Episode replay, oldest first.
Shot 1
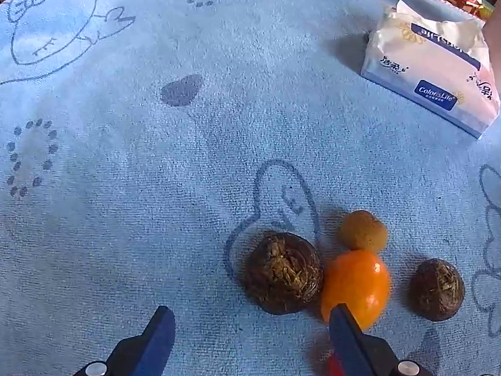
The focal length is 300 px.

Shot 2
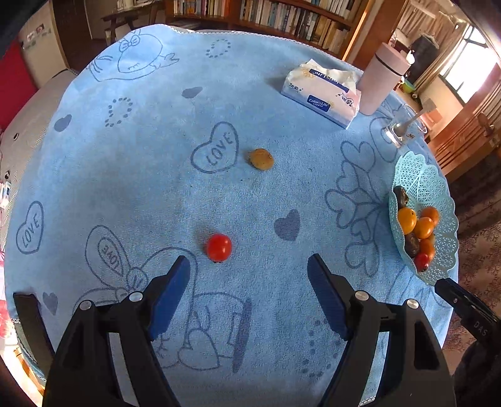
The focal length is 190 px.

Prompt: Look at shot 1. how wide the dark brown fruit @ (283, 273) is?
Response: 4.1 cm

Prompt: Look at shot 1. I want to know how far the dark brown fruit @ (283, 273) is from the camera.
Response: 14.1 cm

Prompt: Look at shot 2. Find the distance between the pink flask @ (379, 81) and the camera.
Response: 23.0 cm

